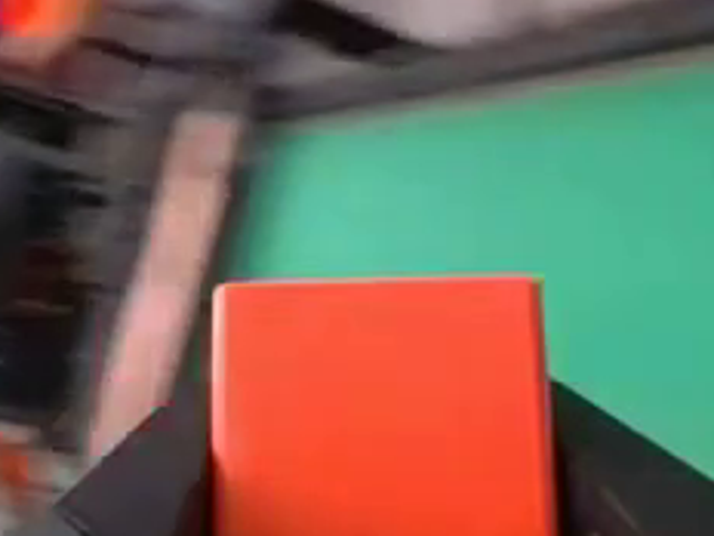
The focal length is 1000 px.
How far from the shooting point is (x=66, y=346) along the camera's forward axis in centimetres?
354.4

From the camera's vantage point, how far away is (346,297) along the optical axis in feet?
0.290

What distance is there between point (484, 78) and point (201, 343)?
271 millimetres

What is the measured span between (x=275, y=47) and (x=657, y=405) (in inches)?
15.57

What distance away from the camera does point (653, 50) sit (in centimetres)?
35.7

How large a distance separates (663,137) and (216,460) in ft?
0.979

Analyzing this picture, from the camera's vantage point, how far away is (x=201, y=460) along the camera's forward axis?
84mm

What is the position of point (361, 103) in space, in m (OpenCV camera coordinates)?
(0.001, -0.089, 0.539)

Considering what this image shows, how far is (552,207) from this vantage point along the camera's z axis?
0.393 meters

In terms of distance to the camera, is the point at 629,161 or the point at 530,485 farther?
the point at 629,161

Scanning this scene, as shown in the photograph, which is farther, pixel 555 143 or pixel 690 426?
pixel 555 143

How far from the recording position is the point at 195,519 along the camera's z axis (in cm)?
8.0

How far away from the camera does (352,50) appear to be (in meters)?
0.647

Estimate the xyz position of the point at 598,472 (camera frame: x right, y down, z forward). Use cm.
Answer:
(1.9, 1.7, 8.3)

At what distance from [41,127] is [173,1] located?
1251mm

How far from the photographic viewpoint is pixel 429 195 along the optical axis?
0.470 metres

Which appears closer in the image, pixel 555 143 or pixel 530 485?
pixel 530 485

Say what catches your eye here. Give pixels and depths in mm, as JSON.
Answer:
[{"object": "red block", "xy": [380, 457], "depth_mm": 84}]
